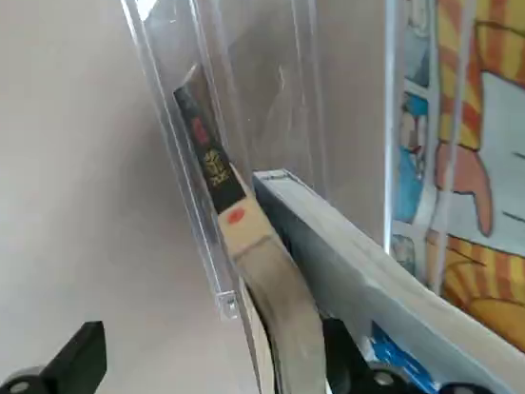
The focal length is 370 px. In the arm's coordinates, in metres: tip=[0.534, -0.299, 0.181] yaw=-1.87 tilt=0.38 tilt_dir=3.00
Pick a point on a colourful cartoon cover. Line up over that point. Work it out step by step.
Colourful cartoon cover: pixel (480, 247)
Where the gripper would land: (215, 161)
Error right in the image ~ 0.074 m
Error up in the image ~ 0.059 m, after correcting for the viewing angle (in raw pixels, the point is below the landing spot)
Image right, in the arm's axes = (cos(yaw), sin(yaw)) = (cos(-1.87), sin(-1.87)) = (-0.295, -0.956)
Image up, in the arm's axes = (-sin(yaw), cos(yaw)) = (0.956, -0.295)
Move = error right * image right + error up * image up = 0.074 * (-0.295, -0.956) + 0.059 * (0.956, -0.295) = (0.035, -0.088) m
Target = tip + move = (0.534, -0.299) + (0.035, -0.088) = (0.569, -0.387) m
Distance to move = sqrt(0.035**2 + (-0.088)**2) = 0.095 m
Lined up before moving (within 0.02 m)? 0.095 >= 0.02, so no
